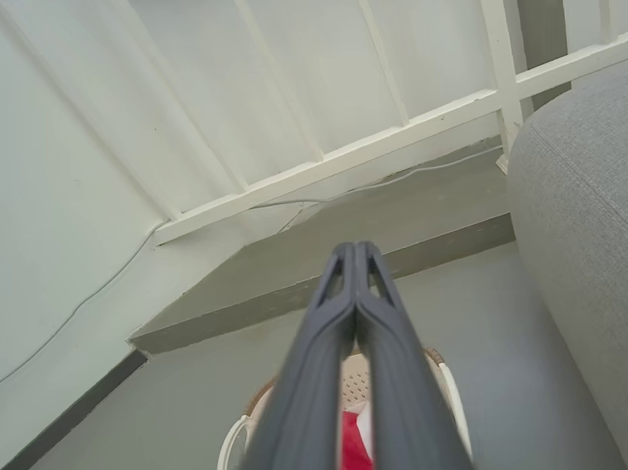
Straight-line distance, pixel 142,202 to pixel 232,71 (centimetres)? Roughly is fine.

roughly 39 cm

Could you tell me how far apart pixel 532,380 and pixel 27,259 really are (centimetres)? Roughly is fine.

About 98 cm, straight-line.

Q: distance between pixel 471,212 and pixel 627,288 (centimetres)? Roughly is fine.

The distance is about 50 cm.

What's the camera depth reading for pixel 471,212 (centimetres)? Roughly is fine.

72 cm or so.

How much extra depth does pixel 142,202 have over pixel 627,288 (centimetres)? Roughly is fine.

My estimate is 67 cm.

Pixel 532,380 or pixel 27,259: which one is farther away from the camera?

Pixel 27,259 is further away.

